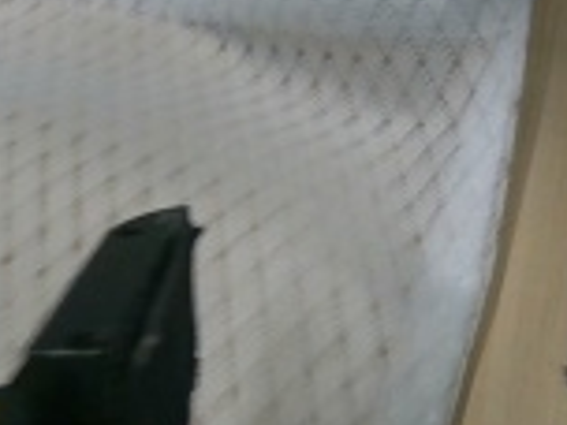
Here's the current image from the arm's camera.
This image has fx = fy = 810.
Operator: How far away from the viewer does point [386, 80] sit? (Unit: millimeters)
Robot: 183
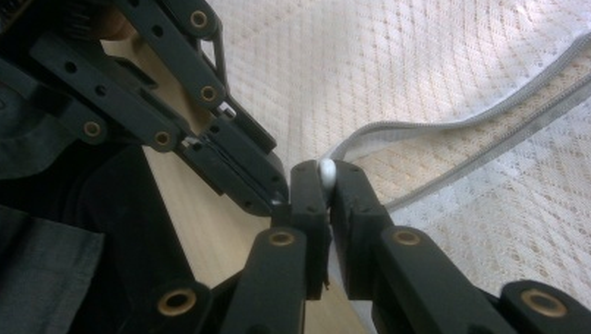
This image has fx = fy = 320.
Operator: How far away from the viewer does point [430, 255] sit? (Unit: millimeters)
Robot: 62
